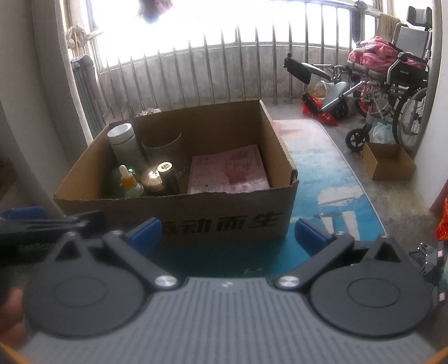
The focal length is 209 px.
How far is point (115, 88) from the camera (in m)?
1.93
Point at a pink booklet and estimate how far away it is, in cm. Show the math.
Location: (227, 171)
Opposite edges: (189, 177), (263, 166)
Apparent span = √((263 - 189)² + (177 - 166)²) = 75 px
Actual span ≈ 13.1 cm
Depth = focal length × actual span / apparent span = 209 × 13.1 / 75 = 36.5 cm
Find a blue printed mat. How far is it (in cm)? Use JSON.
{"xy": [330, 179], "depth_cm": 34.1}
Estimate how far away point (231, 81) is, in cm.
184.6
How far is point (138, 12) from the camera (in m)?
1.02
